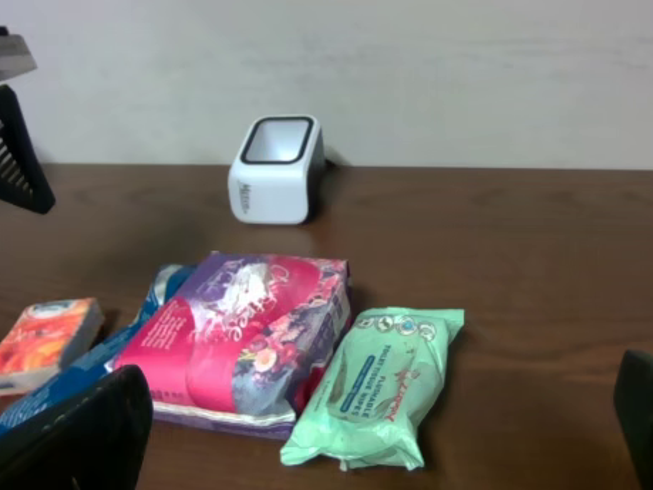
**Question:** After a quarter turn counterclockwise, is the small orange tissue pack at (50, 338) above or below the green packet at (379, 389)?
[a] above
[b] below
**Answer:** b

**Question:** To push the small orange tissue pack at (50, 338) toward the green packet at (379, 389), which side of the small orange tissue pack at (50, 338) does my hand go on, right or left, from the camera's view?
[a] right
[b] left
**Answer:** b

**Question:** Sorting the image centre and the blue wrapper at (87, 369) by x descending, which comes first, the object or the centre?
[a] the centre
[b] the object
**Answer:** a

**Question:** Would the blue wrapper at (87, 369) be right of centre in a horizontally flipped copy of this image?
[a] no
[b] yes
**Answer:** b

